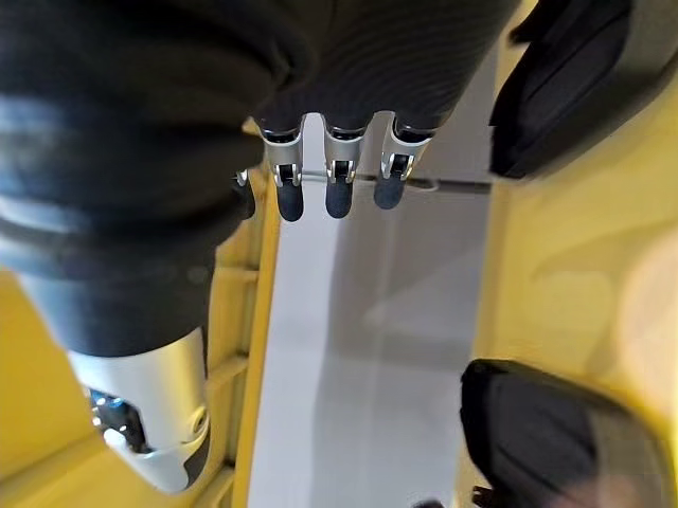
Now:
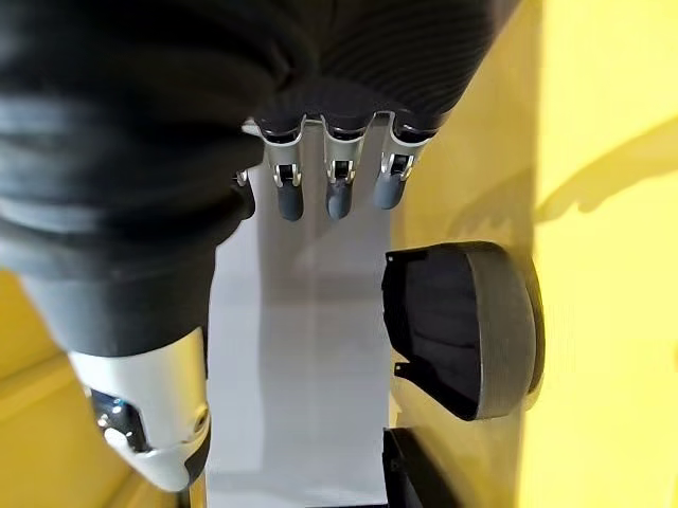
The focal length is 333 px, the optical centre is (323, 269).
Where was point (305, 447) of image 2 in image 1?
out of view
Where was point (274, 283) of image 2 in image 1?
[341, 333]
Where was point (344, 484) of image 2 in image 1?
out of view
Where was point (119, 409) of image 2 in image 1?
on the gripper
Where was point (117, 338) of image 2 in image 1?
on the gripper
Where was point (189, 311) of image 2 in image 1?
on the gripper
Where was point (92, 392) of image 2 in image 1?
on the gripper
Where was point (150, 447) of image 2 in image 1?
on the gripper
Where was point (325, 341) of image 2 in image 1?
[384, 405]
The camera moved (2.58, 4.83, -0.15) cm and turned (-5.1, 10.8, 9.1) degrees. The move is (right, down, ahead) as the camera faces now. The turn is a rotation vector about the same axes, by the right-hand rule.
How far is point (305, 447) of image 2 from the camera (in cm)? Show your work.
Match in image 1: out of view, so can't triangulate
Depth by eye ≈ 77.0 cm
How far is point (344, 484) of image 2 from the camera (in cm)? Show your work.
Match in image 1: out of view, so can't triangulate
Depth by eye ≈ 79.0 cm
